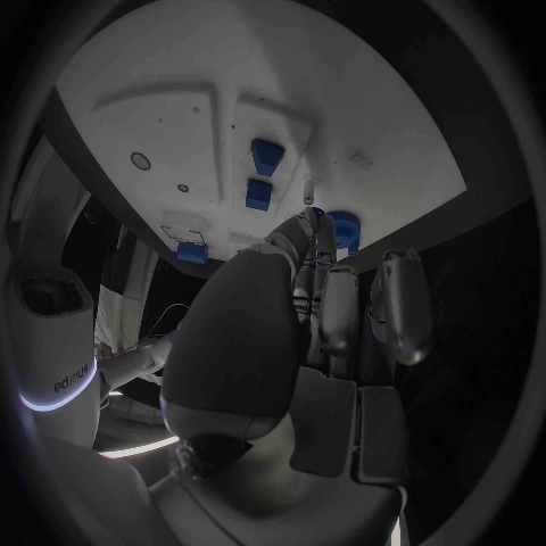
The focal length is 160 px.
depth to the point at 370,139 (millimeters):
86
depth reading for the point at 261,220 (millimeters):
206
depth diff the point at 164,249 - the point at 270,179 (millimeters):
253
measured distance the point at 370,139 to the point at 270,188 (millimeters):
90
the point at 232,132 camera depth (millimeters):
97
